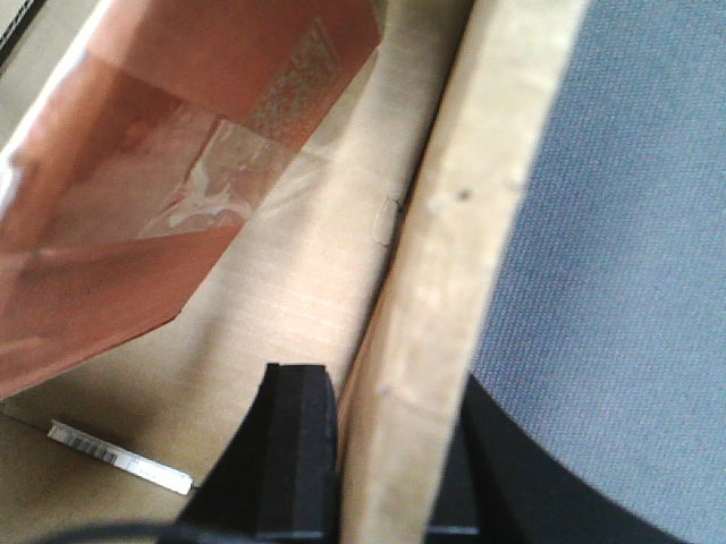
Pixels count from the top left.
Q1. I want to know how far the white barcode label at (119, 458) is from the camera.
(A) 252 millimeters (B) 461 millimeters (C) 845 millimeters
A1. (A) 252 millimeters

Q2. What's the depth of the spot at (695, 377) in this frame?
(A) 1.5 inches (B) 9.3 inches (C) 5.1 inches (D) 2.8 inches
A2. (B) 9.3 inches

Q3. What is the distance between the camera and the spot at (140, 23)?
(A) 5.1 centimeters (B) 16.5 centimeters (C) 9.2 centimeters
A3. (C) 9.2 centimeters

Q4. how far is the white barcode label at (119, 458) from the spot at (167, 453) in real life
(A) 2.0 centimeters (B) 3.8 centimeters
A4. (A) 2.0 centimeters

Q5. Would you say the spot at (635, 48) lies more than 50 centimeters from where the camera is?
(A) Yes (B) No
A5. (B) No

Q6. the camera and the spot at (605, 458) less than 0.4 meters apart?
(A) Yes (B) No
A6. (A) Yes

